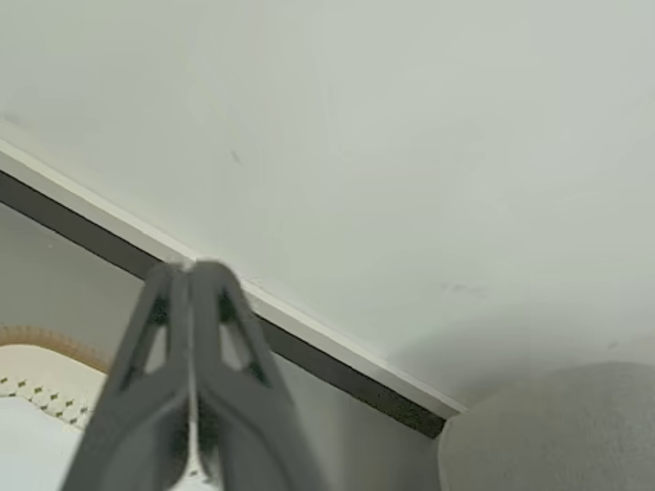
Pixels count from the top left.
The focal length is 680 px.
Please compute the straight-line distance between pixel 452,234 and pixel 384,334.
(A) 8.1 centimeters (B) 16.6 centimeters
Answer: (B) 16.6 centimeters
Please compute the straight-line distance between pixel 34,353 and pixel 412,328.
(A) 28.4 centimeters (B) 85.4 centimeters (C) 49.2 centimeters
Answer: (C) 49.2 centimeters
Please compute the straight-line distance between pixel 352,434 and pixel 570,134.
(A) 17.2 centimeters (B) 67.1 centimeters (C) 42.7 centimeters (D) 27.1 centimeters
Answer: (C) 42.7 centimeters
